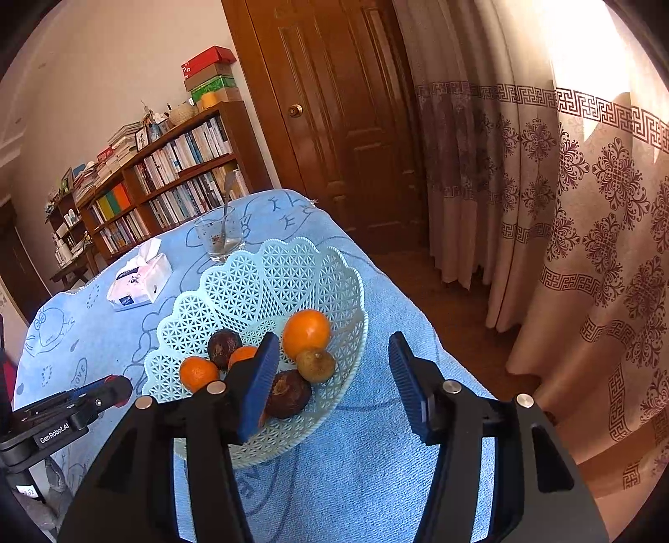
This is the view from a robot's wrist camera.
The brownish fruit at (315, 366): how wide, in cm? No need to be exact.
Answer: Looks like 3 centimeters.
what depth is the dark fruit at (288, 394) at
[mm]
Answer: Looks like 163 millimeters.
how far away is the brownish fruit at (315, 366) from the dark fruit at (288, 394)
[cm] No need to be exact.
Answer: It's about 3 centimeters.
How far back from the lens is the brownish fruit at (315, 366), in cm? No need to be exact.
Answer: It's 17 centimeters away.
